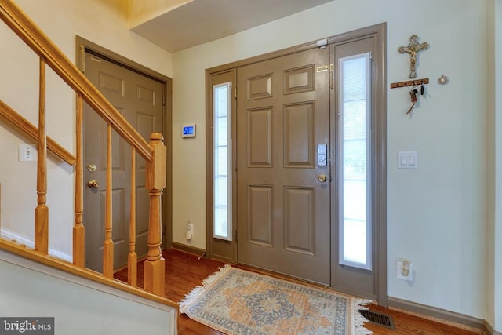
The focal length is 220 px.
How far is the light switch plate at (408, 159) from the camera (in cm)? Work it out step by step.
Opposite edges: (397, 159), (417, 159)
True span ≈ 14.0 cm
Apparent span = 417 − 397 = 20 px
Distance = focal length × true span / apparent span = 220 × 14.0 / 20 = 154.0 cm
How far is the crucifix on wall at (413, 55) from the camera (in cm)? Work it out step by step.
Opposite edges: (425, 41), (409, 78)
True span ≈ 27.8 cm
Apparent span = √((425 − 409)² + (78 − 41)²) = 40 px
Distance = focal length × true span / apparent span = 220 × 27.8 / 40 = 152.9 cm
